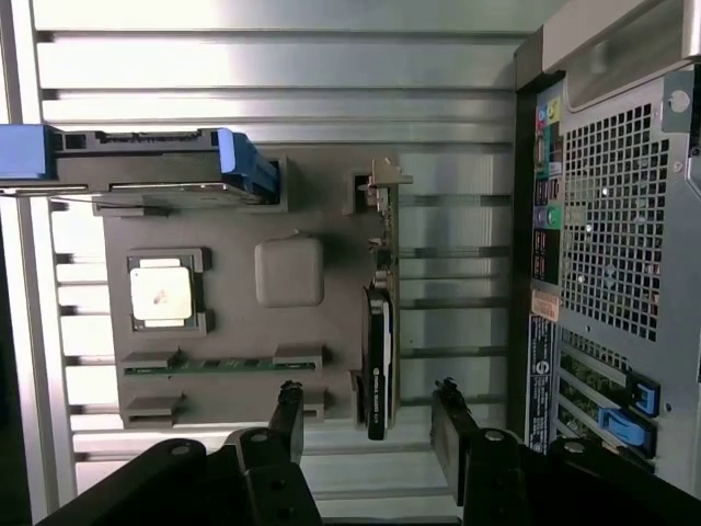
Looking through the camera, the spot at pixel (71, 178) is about 6.7 in away.
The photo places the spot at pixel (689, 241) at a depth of 6.9 in.
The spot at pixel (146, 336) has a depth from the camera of 12.4 in.
